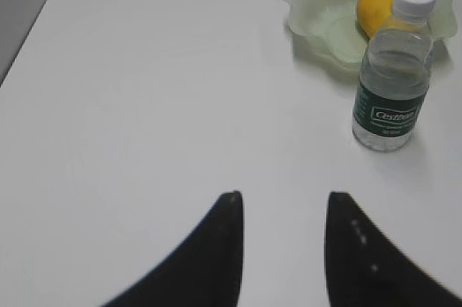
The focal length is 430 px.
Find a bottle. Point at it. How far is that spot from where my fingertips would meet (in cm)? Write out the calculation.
Where the fingertips would meet: pixel (282, 221), depth: about 12.0 cm
Bottle: pixel (396, 61), depth: about 36.2 cm
Forward = object depth - fingertip depth = 36.2 - 12.0 = 24.2 cm
Right of the fingertips: about 9.9 cm
Down from the fingertips: about -7.0 cm
Total distance = sqrt(forward^2 + right^2 + down^2) = sqrt(24.2^2 + 9.9^2 + (-7.0)^2) = 27.1 cm
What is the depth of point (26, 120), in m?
0.469
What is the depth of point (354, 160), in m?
0.432
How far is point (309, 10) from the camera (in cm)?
57.5
